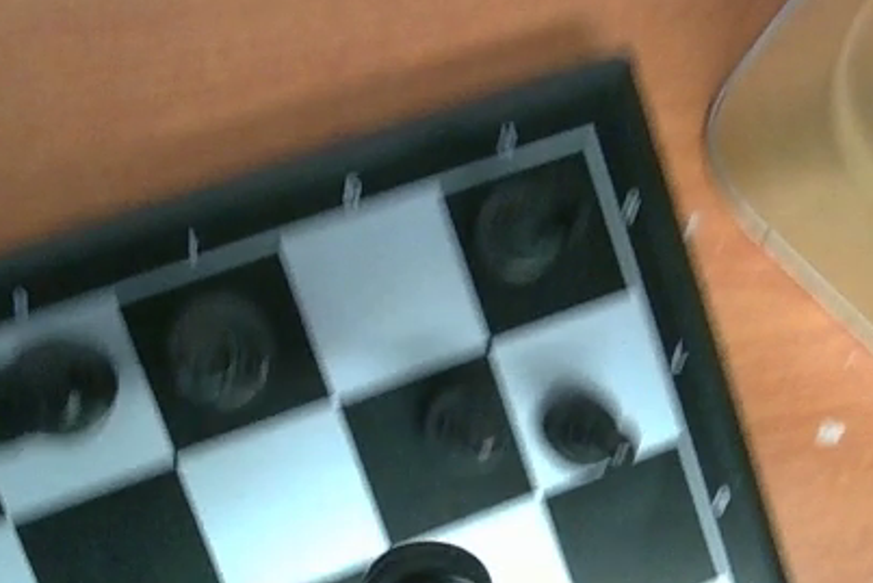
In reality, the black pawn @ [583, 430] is 1.3 cm wide.
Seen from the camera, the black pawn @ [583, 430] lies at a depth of 16.4 cm.
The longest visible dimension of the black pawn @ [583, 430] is 1.8 cm.
